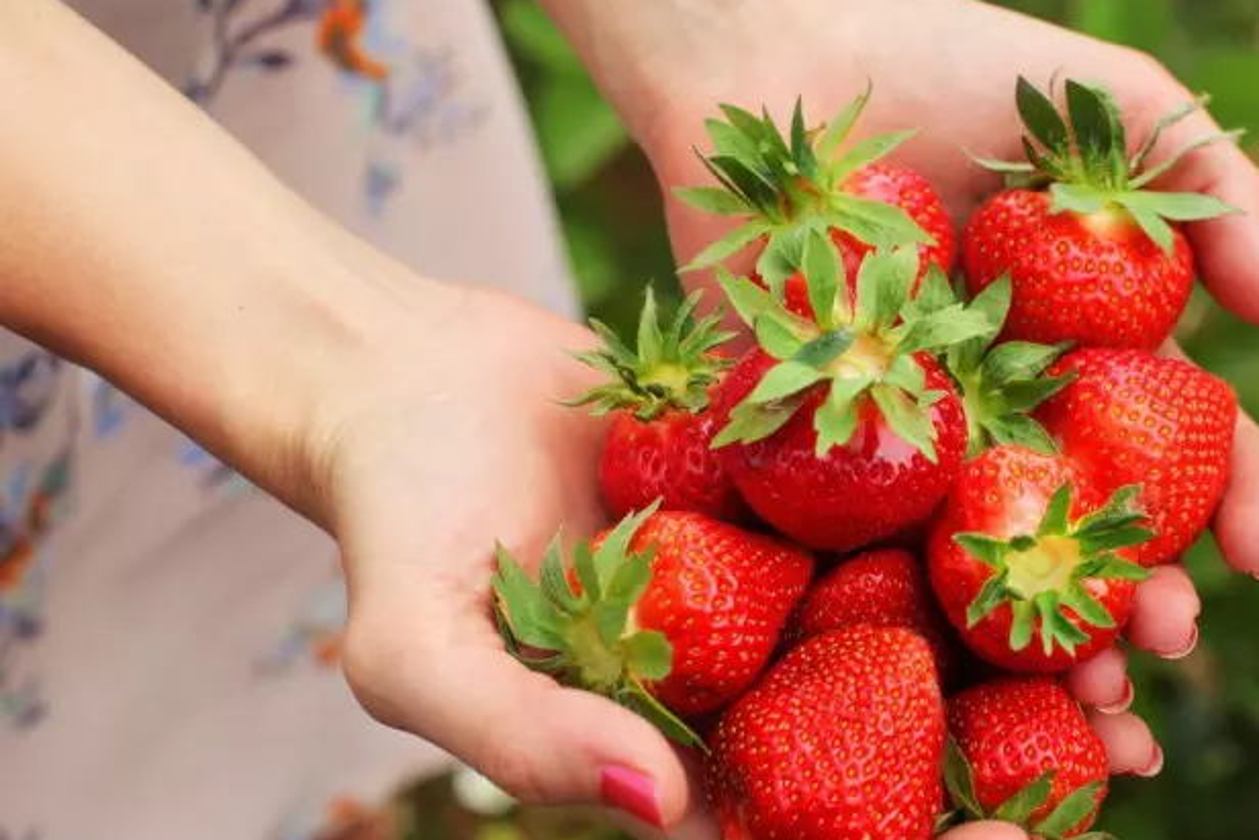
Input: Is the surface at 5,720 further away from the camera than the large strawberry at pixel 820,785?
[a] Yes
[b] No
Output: [a] Yes
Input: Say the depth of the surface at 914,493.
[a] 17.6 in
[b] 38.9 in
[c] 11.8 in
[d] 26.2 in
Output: [a] 17.6 in
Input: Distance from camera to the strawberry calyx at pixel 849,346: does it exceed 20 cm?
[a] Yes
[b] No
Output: [a] Yes
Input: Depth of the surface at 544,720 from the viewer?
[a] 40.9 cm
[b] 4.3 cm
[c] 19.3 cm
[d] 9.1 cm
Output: [a] 40.9 cm
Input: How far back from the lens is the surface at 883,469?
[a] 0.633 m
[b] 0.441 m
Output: [b] 0.441 m
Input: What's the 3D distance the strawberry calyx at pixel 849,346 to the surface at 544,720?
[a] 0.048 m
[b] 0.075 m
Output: [b] 0.075 m
